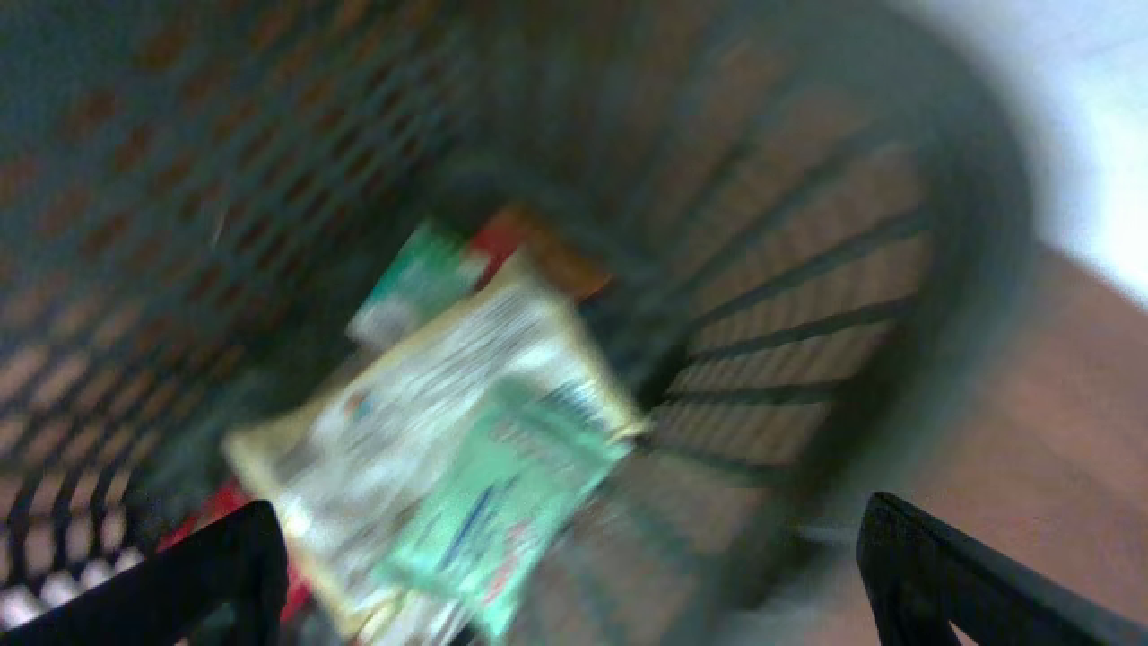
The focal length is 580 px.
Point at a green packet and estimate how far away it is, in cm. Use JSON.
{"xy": [531, 465], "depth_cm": 33.2}
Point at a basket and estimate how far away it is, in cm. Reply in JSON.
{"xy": [759, 146], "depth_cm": 25.0}
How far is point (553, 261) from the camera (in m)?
0.41
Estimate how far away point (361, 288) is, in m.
0.40
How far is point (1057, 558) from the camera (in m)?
0.43
